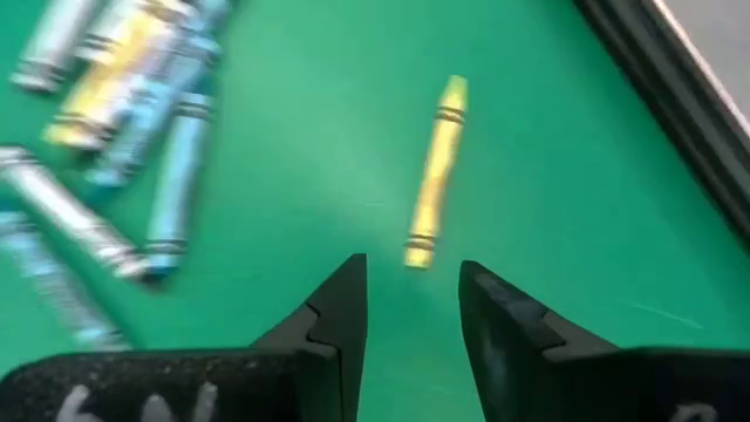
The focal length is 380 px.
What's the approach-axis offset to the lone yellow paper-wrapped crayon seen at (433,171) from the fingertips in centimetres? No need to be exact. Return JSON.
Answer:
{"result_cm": 6}
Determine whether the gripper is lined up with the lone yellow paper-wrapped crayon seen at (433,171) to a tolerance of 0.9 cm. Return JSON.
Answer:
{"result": false}
